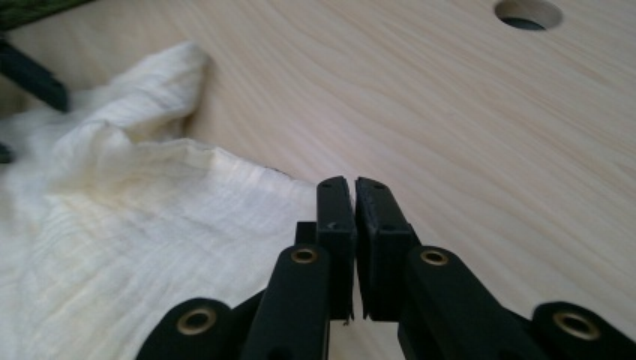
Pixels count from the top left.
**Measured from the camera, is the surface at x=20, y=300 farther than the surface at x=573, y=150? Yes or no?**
No.

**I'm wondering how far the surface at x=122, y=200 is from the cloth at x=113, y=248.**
1.1 inches.

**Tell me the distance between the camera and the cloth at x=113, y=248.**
6.4 inches.

